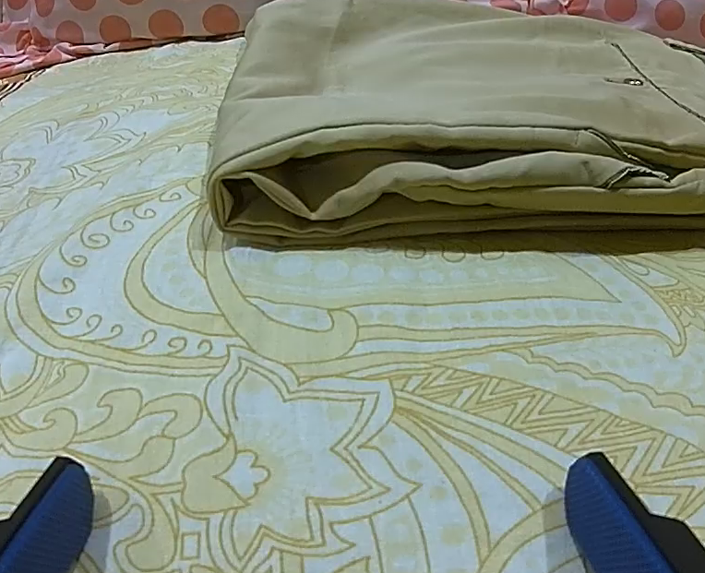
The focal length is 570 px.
I want the depth gap: how far behind the spot at (x=603, y=416) is the spot at (x=671, y=320)? No need to be exact.
Answer: 0.03m
Say which is nearer to the lens: the spot at (x=363, y=433) or the spot at (x=547, y=290).
Answer: The spot at (x=363, y=433)
Give me the difference in range between the spot at (x=65, y=163) and the spot at (x=233, y=291), the first being farther. No need to be exact.
Answer: 0.07m
What depth does the camera see the spot at (x=428, y=528) at? No need to be exact.
Answer: 0.11m
The spot at (x=233, y=291) and the spot at (x=671, y=320): distance? No need to be exact.
Answer: 0.14m
